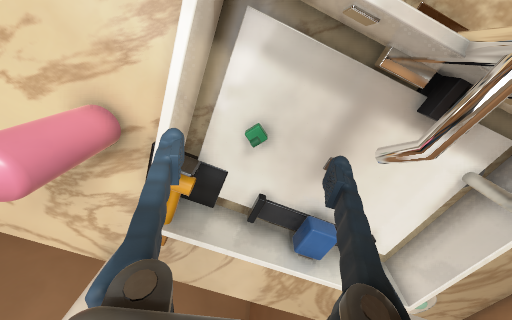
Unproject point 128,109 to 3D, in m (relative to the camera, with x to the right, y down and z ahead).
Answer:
(-0.194, -0.077, 0.304)

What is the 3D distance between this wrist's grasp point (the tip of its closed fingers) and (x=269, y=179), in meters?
0.17

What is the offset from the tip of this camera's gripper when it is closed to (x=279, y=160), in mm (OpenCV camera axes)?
(37, 3, 144)

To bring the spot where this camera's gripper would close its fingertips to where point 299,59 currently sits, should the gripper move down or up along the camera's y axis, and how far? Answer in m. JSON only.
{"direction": "up", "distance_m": 0.124}

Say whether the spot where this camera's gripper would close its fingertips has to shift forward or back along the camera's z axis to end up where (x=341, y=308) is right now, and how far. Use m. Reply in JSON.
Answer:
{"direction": "back", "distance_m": 0.107}

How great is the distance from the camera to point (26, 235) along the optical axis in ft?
1.50

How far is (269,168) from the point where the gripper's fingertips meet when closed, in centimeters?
15.4

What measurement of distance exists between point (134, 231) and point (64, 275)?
229.7cm

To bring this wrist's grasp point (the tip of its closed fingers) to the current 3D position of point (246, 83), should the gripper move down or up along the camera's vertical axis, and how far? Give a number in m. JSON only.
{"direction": "up", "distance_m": 0.101}

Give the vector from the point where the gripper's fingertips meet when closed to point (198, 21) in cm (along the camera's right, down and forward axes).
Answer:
(-5.4, -12.6, 0.8)

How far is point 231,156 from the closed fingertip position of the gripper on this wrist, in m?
0.15

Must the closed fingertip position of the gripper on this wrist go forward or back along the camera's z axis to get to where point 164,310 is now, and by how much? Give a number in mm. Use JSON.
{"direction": "back", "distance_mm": 120}

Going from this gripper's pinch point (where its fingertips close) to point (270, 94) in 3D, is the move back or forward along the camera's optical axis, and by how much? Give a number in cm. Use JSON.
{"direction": "forward", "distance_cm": 9.6}

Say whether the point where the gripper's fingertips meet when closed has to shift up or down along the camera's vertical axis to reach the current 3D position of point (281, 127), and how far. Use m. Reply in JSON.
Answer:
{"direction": "up", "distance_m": 0.046}

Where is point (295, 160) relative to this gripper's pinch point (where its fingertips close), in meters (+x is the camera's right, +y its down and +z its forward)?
(0.062, 0.003, 0.142)

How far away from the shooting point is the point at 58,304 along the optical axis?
1449 millimetres

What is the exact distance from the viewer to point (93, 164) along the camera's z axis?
35.5cm

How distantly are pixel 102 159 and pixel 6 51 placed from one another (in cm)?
18.1

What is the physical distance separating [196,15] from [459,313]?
86.6 centimetres

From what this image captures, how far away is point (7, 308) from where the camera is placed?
1.34 metres
